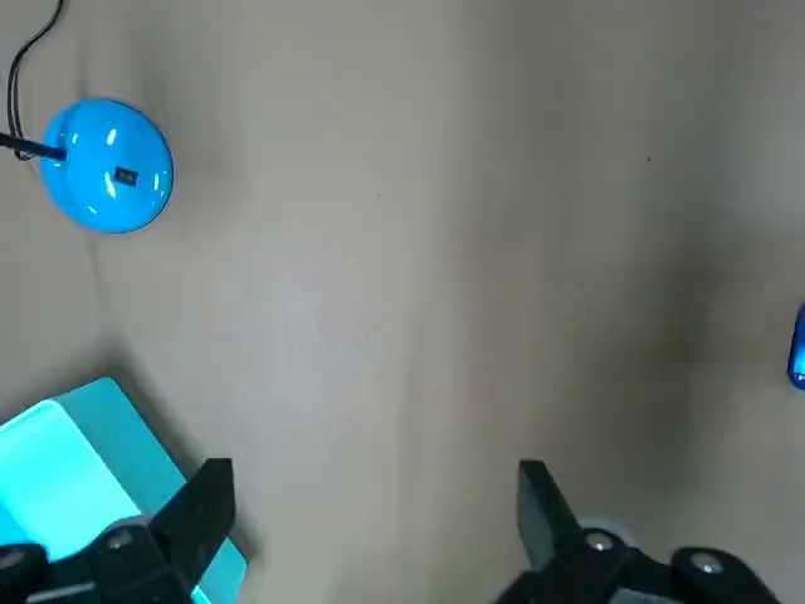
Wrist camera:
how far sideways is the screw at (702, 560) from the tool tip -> 2.5 inches to the right.
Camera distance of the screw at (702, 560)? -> 3.5 inches.
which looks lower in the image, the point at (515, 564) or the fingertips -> The point at (515, 564).
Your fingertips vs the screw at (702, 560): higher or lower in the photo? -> Higher.
